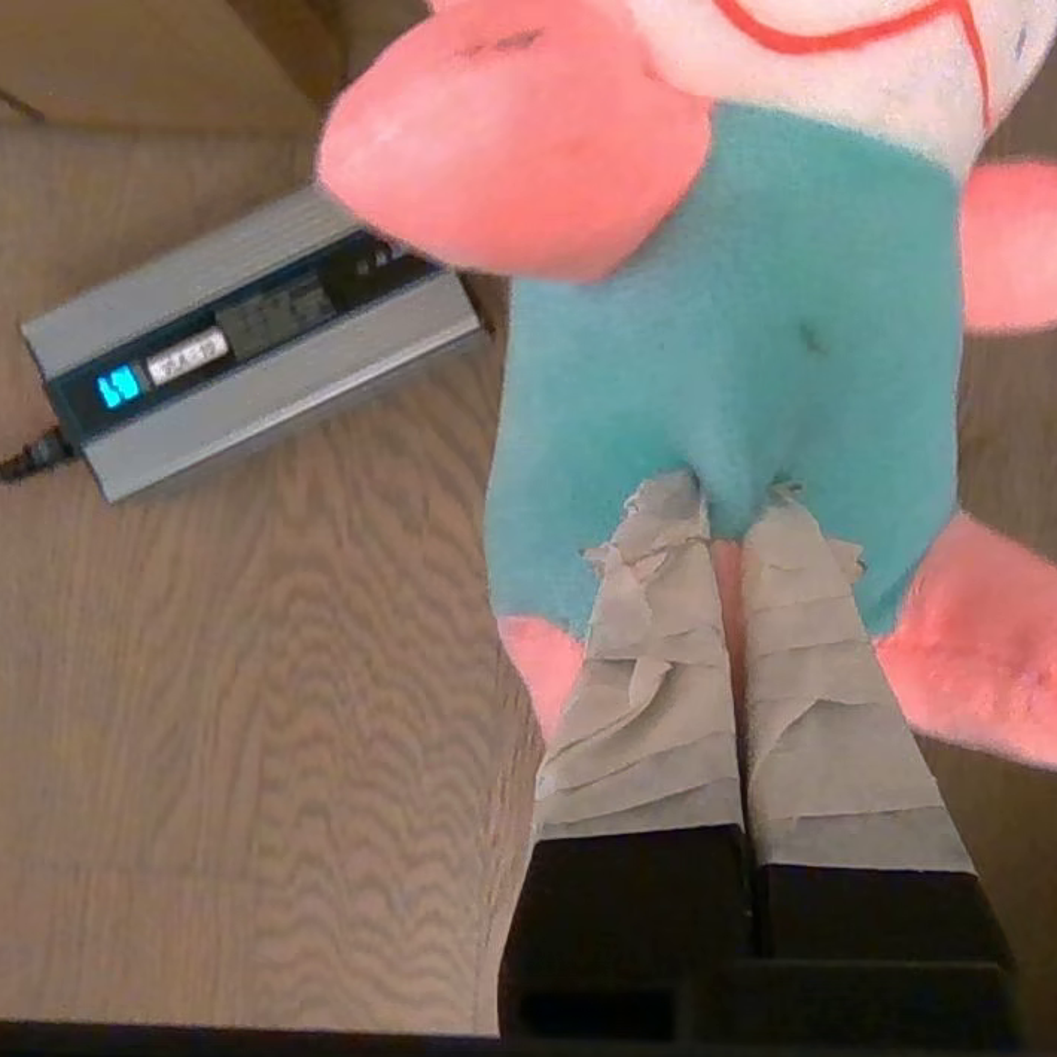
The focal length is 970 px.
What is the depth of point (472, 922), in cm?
59.0
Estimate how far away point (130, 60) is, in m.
0.434
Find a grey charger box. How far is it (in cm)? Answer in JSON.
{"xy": [255, 329], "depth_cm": 50.2}
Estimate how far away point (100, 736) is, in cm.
57.6
